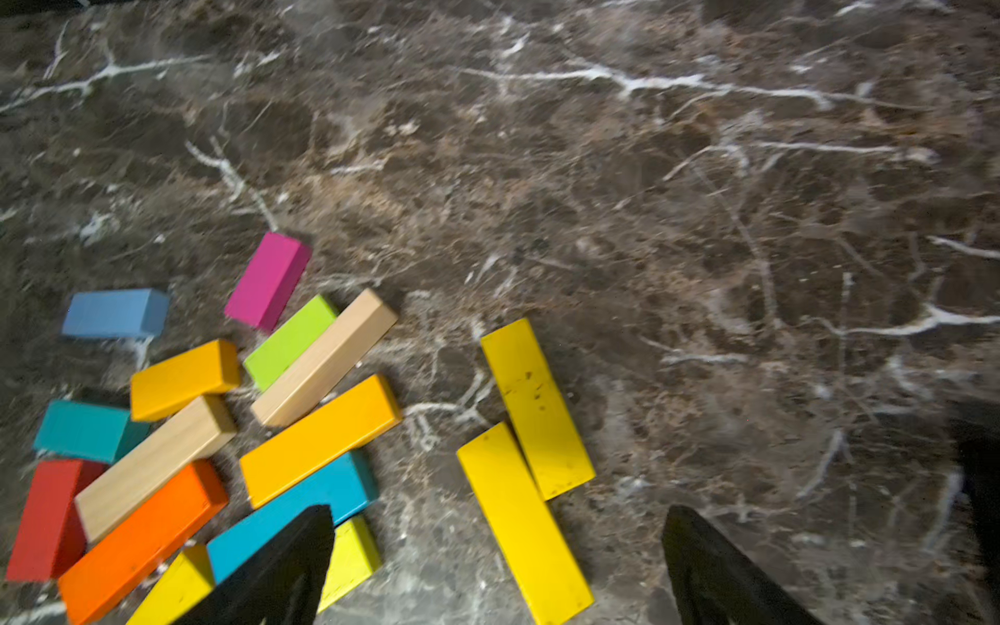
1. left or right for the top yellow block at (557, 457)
right
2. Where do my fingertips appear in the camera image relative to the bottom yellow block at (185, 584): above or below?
above
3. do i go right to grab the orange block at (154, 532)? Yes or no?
no
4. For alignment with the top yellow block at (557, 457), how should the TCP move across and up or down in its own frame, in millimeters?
right 32 mm and down 57 mm
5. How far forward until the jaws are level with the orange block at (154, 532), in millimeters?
65 mm
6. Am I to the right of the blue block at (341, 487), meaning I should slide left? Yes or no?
yes
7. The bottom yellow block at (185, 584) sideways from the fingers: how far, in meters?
left 0.169 m
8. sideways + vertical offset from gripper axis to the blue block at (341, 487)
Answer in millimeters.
left 86 mm and down 77 mm
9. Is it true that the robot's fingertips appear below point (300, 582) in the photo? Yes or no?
no
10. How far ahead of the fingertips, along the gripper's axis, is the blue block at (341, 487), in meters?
0.073 m
